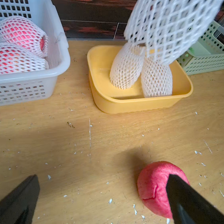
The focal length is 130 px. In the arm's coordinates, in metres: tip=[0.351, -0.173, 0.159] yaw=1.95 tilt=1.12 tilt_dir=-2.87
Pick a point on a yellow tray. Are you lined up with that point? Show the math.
Yellow tray: pixel (132, 105)
Going straight down, the gripper lands at: (79, 198)
Offset right in the picture ≈ 0.090 m
Offset up in the picture ≈ 0.151 m
Picture right, in the arm's axes = (cos(yaw), sin(yaw)) = (cos(1.95), sin(1.95)) = (-0.370, 0.929)
Picture up, in the arm's axes = (-sin(yaw), cos(yaw)) = (-0.929, -0.370)
Move = offset right · picture right + offset up · picture up = 0.090 · (-0.370, 0.929) + 0.151 · (-0.929, -0.370) = (-0.174, 0.028) m
Goal = tip + move = (0.351, -0.173) + (-0.174, 0.028) = (0.177, -0.145) m
Distance to move = √((-0.174)² + 0.028²) = 0.176 m
Lined up (within 0.02 m)? 0.176 ≥ 0.02, so no
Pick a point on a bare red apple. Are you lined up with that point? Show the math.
Bare red apple: pixel (155, 188)
Going straight down, the gripper lands at: (79, 198)
Offset right in the picture ≈ 0.096 m
Offset up in the picture ≈ 0.008 m
Picture right, in the arm's axes = (cos(yaw), sin(yaw)) = (cos(1.95), sin(1.95)) = (-0.370, 0.929)
Picture up, in the arm's axes = (-sin(yaw), cos(yaw)) = (-0.929, -0.370)
Move = offset right · picture right + offset up · picture up = 0.096 · (-0.370, 0.929) + 0.008 · (-0.929, -0.370) = (-0.043, 0.086) m
Goal = tip + move = (0.351, -0.173) + (-0.043, 0.086) = (0.308, -0.087) m
Distance to move = √((-0.043)² + 0.086²) = 0.096 m
Lined up (within 0.02 m)? 0.096 ≥ 0.02, so no
